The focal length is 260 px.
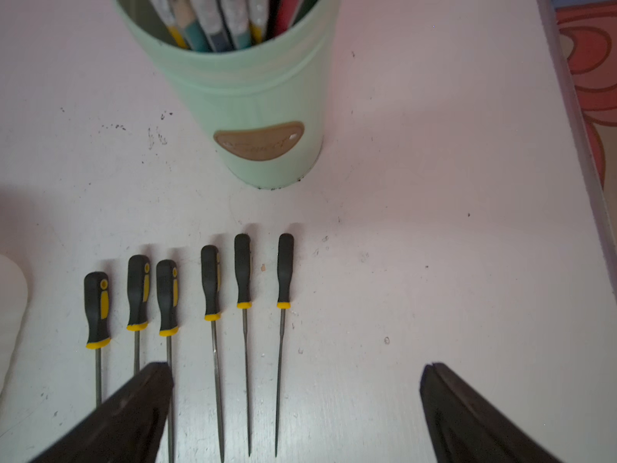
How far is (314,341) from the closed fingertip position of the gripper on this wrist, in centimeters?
14.8

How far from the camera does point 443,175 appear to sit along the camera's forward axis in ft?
0.862

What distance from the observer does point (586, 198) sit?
264 mm

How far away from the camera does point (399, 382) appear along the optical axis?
23.2 cm

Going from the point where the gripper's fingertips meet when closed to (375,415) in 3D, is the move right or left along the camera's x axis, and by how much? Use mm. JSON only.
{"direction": "right", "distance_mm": 60}

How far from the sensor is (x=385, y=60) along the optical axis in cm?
28.1

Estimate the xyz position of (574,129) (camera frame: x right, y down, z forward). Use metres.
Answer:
(0.274, -0.098, 0.276)

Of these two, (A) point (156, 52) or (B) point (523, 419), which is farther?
(B) point (523, 419)

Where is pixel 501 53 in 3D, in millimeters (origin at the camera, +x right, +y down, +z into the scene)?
(209, -180, 286)

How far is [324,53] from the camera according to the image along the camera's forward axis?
0.443ft

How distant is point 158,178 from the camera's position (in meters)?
0.259

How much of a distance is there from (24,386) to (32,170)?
7.66 inches

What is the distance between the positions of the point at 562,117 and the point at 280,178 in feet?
0.981

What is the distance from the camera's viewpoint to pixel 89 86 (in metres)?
0.274

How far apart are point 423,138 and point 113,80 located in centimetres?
33.7

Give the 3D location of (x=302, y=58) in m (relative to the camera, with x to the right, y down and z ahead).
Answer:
(-0.003, -0.075, 0.120)

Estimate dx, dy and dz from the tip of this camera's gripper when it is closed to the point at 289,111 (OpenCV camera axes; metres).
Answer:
(-0.009, -0.114, 0.053)

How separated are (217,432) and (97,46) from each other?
394 mm

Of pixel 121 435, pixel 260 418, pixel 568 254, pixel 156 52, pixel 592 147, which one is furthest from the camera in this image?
pixel 592 147

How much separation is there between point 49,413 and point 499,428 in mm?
339

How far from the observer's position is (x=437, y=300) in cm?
24.4

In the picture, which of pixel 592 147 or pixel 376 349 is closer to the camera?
pixel 376 349

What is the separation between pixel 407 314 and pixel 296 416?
0.131 meters

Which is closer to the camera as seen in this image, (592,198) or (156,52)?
(156,52)

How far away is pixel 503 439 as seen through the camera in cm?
6.2

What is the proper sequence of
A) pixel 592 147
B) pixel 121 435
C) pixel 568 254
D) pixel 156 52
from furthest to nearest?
pixel 592 147, pixel 568 254, pixel 156 52, pixel 121 435

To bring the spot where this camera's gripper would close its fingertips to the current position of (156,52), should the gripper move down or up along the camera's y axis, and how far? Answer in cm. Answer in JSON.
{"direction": "up", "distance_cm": 11.9}
